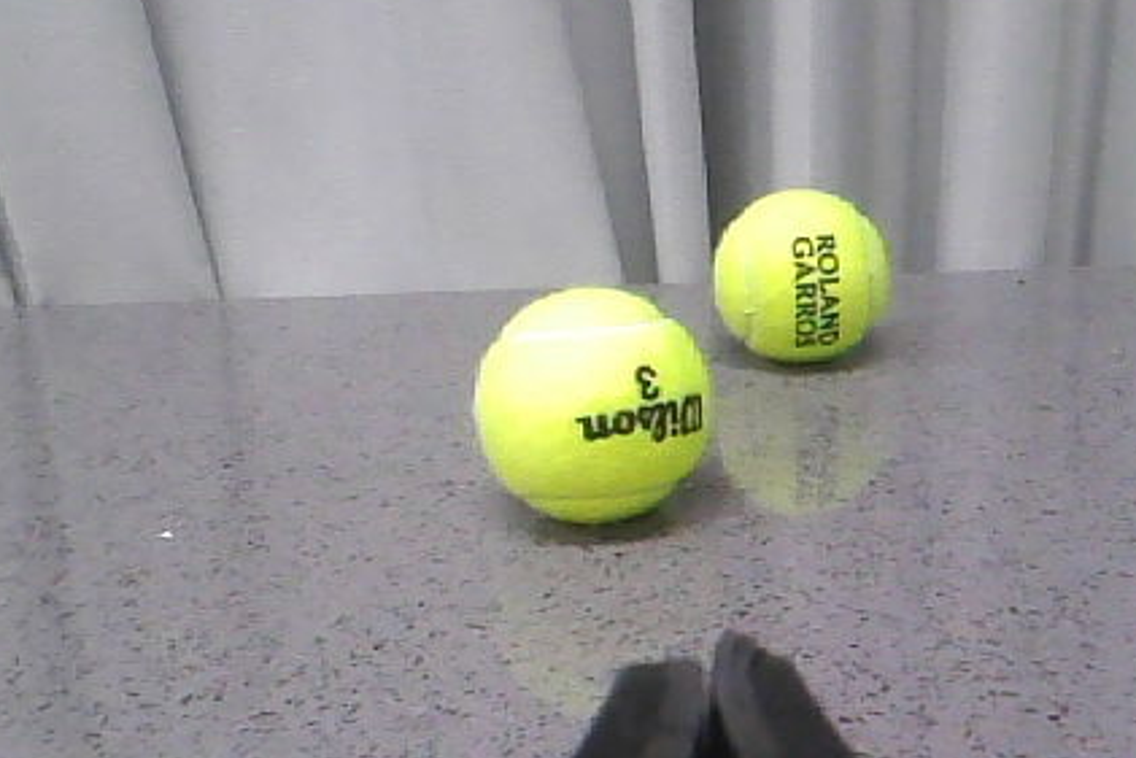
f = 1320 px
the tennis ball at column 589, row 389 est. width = 6.6 centimetres.
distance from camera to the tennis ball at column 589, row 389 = 35.6 centimetres.
